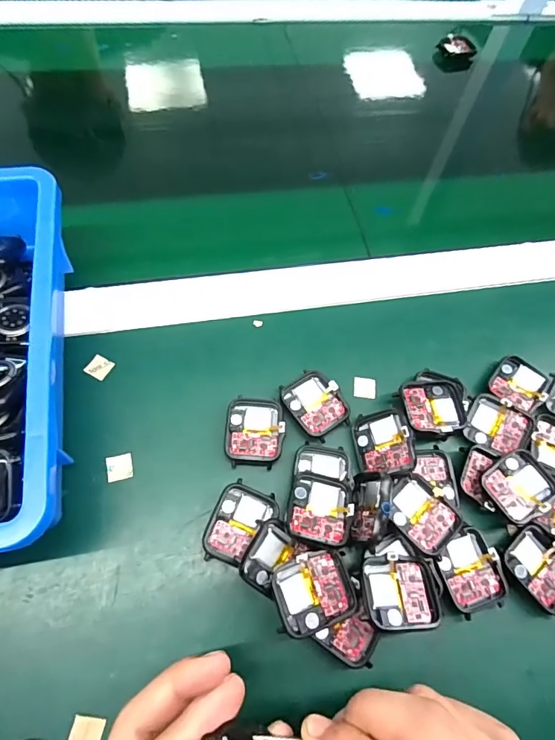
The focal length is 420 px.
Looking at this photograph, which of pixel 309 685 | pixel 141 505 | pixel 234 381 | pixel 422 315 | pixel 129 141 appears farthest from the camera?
pixel 129 141

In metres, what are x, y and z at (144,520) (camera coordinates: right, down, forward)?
(-0.082, 0.093, 0.261)

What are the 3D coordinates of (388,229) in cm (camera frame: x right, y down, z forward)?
(26.9, -34.0, 102.4)

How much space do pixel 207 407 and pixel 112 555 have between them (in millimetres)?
106

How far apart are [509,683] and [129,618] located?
0.217 m

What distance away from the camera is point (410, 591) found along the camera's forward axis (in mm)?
238

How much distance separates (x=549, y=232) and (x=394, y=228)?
343mm

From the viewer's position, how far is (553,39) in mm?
1048

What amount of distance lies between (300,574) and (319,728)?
7.1 cm

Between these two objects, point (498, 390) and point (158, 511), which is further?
point (498, 390)

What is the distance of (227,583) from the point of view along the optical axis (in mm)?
249

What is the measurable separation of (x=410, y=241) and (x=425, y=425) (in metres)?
0.791

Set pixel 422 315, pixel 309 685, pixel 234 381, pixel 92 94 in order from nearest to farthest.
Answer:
pixel 309 685 < pixel 234 381 < pixel 422 315 < pixel 92 94

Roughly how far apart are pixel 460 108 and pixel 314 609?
819mm

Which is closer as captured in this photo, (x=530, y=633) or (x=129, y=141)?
(x=530, y=633)

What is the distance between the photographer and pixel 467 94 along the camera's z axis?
27.93 inches

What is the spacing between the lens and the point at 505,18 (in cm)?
60.0

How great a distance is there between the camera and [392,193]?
0.986 meters

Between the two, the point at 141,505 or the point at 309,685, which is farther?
the point at 141,505

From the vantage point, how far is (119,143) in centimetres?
95.3

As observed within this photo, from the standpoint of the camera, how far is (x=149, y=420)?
0.287m

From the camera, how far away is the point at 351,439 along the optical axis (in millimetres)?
287

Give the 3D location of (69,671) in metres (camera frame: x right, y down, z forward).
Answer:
(-0.110, 0.160, 0.224)
